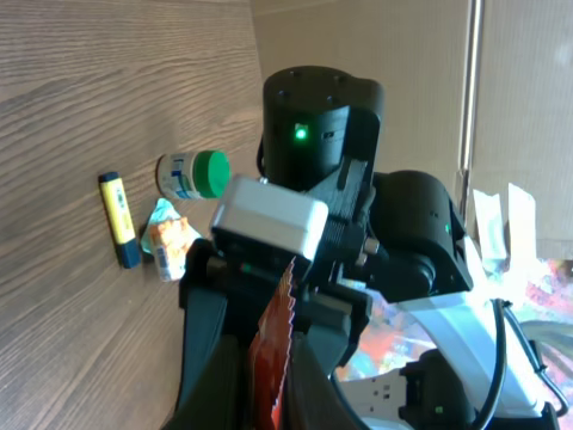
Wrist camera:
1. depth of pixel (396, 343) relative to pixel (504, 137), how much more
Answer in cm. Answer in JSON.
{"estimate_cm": 28.8}
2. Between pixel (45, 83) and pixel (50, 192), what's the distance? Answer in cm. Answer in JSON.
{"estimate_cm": 10.7}
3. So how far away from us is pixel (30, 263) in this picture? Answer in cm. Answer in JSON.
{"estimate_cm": 34.3}
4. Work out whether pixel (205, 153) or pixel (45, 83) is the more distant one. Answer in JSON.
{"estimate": "pixel (205, 153)"}
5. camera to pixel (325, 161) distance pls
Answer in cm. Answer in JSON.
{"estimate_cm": 21.5}
